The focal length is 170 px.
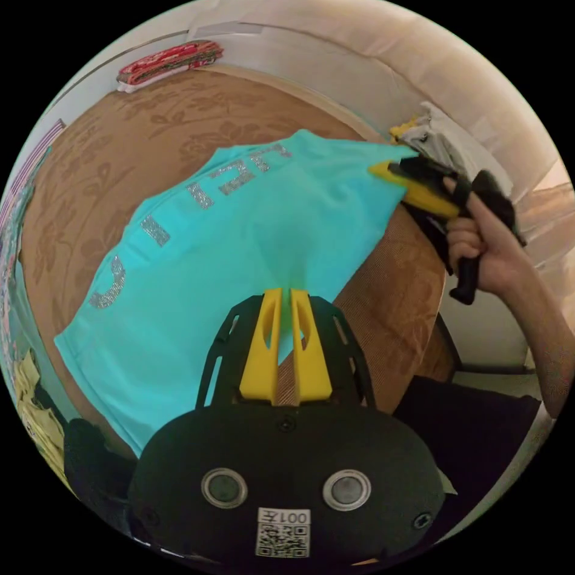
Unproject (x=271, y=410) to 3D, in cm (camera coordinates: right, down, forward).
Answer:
(-0.6, 4.2, 4.9)

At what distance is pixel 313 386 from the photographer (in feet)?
0.206

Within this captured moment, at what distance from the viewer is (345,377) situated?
2.57 inches

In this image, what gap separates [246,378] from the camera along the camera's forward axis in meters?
0.065

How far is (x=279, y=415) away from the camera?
0.156ft

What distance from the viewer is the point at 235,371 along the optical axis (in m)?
0.068

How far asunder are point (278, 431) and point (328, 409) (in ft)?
0.061

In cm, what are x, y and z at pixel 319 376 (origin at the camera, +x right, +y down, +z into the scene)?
(1.4, 3.8, 6.7)

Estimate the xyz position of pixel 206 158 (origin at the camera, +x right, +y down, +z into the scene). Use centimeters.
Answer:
(-13.2, -21.1, 21.4)

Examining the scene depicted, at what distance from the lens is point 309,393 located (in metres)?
0.061

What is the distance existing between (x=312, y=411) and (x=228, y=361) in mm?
44

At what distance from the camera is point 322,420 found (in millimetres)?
45

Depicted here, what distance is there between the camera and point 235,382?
63 mm

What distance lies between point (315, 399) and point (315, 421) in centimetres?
1.4

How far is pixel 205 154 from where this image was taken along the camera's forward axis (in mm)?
216

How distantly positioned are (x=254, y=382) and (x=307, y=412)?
0.087 feet
